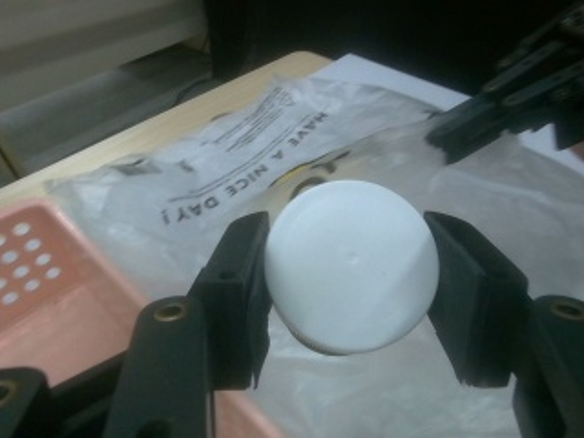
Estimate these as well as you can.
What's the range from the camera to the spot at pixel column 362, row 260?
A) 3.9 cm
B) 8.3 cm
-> B
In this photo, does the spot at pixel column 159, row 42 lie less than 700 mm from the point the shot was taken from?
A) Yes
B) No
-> B
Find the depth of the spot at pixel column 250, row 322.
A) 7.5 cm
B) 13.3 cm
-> A
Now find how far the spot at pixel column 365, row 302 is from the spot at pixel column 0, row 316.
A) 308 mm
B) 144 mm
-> A
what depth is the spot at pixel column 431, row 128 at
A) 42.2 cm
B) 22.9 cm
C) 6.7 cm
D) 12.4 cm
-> B
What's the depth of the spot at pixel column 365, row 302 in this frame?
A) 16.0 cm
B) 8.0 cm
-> B
